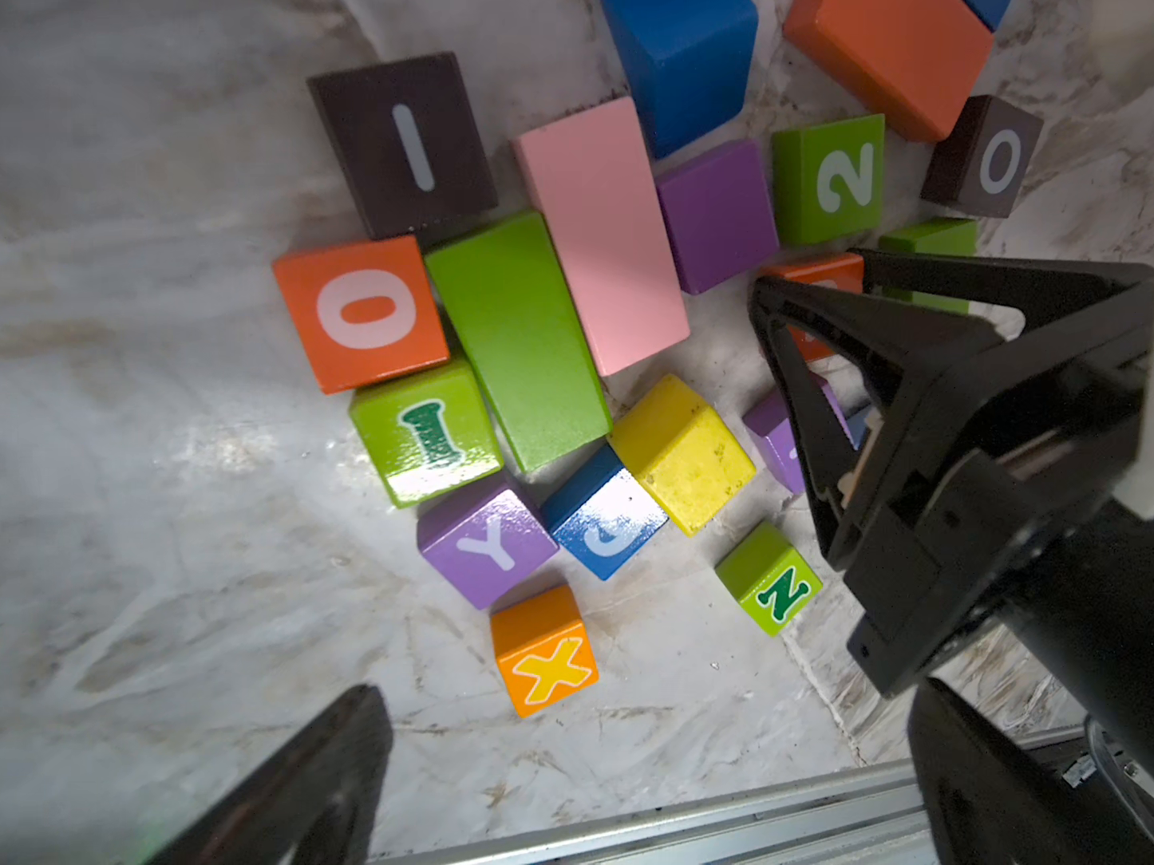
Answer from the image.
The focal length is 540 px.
### Suppose the long green block located at (948, 235) is to be moved into the yellow cube located at (677, 448)'s column of the photo. Is the needed shift toward the right?
No.

### Suppose the yellow cube located at (677, 448) gets carried past the long green block located at (948, 235) to its far side. Would it go left or right across the image?
Right.

### Reading the image line by line, starting at the top like a page of text, which of the yellow cube located at (677, 448) or the long green block located at (948, 235) comes earlier?
The long green block.

### Zoomed in at the top of this image and scrolling down, which of the yellow cube located at (677, 448) or the long green block located at (948, 235) comes into view first?
The long green block.

